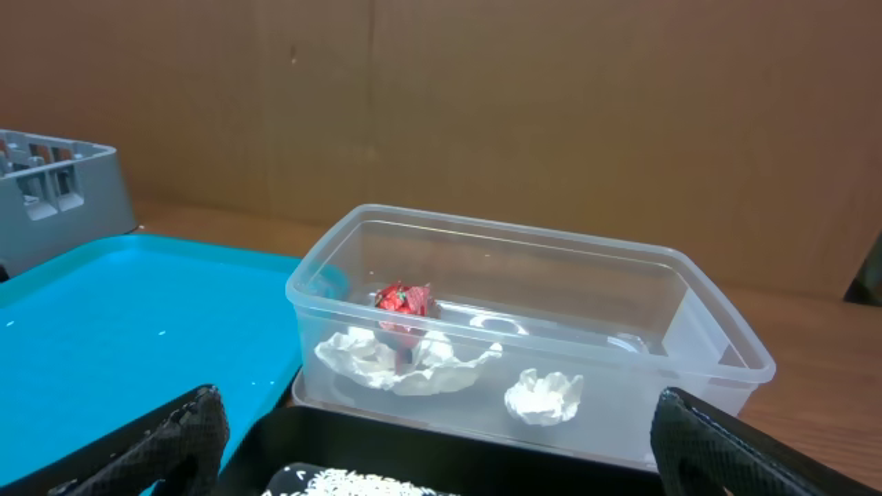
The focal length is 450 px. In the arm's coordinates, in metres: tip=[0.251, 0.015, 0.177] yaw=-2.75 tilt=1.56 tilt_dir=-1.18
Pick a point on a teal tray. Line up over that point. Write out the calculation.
Teal tray: pixel (152, 316)
Going straight down, the gripper lands: below the picture
Offset right in the picture ~ -0.248 m
Offset up in the picture ~ 0.271 m
Picture right, in the arm's axes = (cos(yaw), sin(yaw)) = (cos(-2.75), sin(-2.75)) = (-0.924, -0.382)
Picture up, in the arm's axes = (-sin(yaw), cos(yaw)) = (0.382, -0.924)
Move = offset right * picture right + offset up * picture up = -0.248 * (-0.924, -0.382) + 0.271 * (0.382, -0.924) = (0.333, -0.156) m
New position = tip + move = (0.251, 0.015) + (0.333, -0.156) = (0.584, -0.141) m
Distance to move = sqrt(0.333**2 + (-0.156)**2) = 0.368 m
Already lined up (within 0.02 m)? 0.368 >= 0.02, so no
